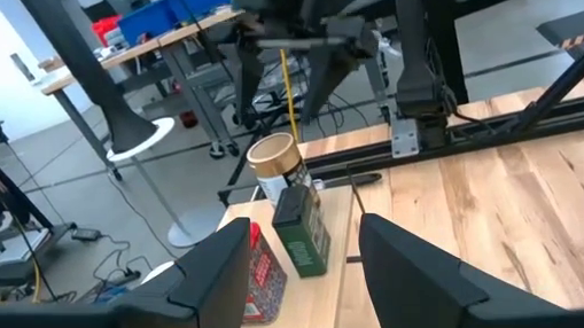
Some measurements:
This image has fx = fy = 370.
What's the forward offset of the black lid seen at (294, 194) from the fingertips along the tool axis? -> 26.3 centimetres.
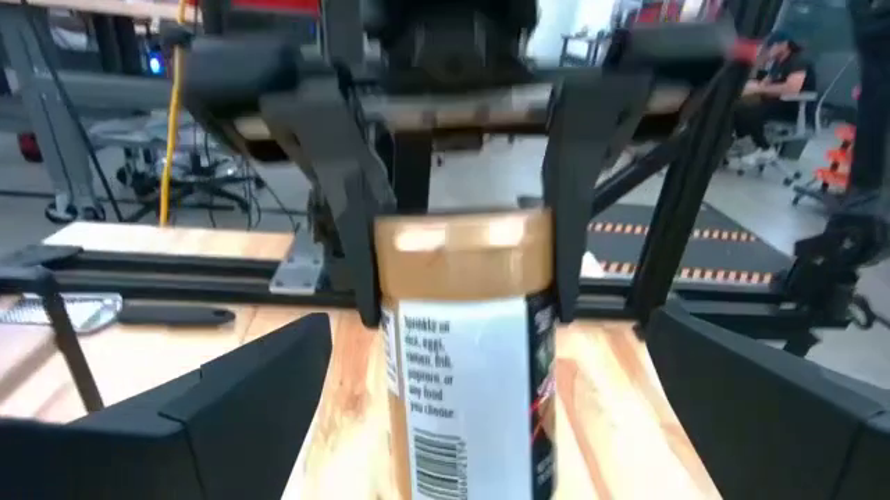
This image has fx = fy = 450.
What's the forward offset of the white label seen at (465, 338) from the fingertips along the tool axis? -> 1.9 centimetres.
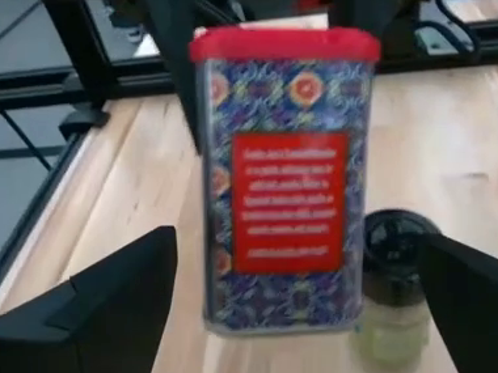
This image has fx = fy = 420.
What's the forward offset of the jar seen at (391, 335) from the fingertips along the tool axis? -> 7.6 centimetres.
